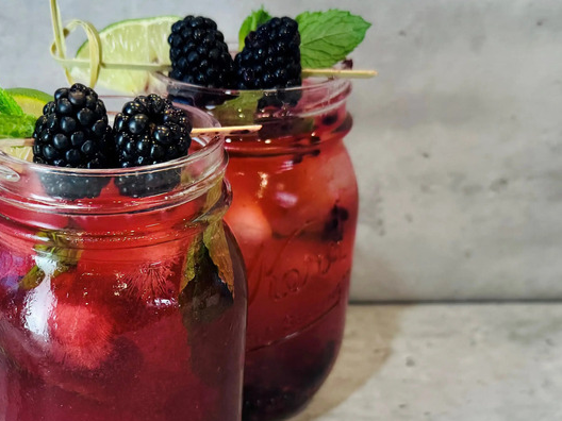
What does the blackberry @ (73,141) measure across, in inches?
0.8 in.
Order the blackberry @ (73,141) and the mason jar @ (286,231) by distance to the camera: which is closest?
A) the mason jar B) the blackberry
B
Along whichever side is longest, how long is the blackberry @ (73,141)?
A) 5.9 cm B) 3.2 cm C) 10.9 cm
B
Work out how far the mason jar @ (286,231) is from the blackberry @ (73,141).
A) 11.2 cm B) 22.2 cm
A
